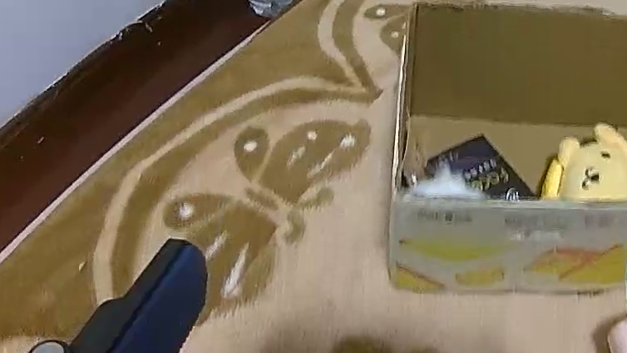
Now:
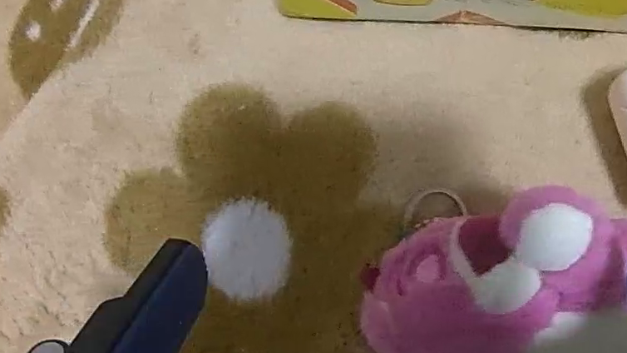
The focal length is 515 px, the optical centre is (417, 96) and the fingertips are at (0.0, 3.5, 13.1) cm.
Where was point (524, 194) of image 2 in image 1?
out of view
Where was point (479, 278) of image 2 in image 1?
out of view
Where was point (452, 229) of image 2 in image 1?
out of view
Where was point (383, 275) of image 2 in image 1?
out of view
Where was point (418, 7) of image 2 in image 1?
[485, 286]
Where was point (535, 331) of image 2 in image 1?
out of view
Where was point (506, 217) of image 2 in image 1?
out of view
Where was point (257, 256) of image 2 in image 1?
out of view
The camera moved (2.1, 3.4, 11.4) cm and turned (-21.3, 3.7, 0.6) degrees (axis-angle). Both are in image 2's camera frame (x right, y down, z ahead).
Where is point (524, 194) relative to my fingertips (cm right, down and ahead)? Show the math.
Same point in image 1: out of view, so can't triangulate
Estimated depth: about 12.4 cm
Right of the camera = (x - centre x) * depth / focal length = (524 - 417) * 12.4 / 515 = 2.6 cm
Down from the camera = (y - centre y) * depth / focal length = (194 - 96) * 12.4 / 515 = 2.4 cm
Offset = (right, down, depth) - fingertips = (2.6, 2.4, 12.4) - (0.0, 3.5, 13.1) = (2.6, -1.1, -0.7) cm
Between the fingers? maybe
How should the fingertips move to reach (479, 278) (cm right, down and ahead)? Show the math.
Same point in image 1: out of view, so can't triangulate
Estimated depth: about 12.0 cm
Right of the camera: about 1.5 cm
Down from the camera: about 4.5 cm
Offset = (right, down, depth) - fingertips = (1.5, 4.5, 12.0) - (0.0, 3.5, 13.1) = (1.5, 1.0, -1.1) cm
Between the fingers? yes
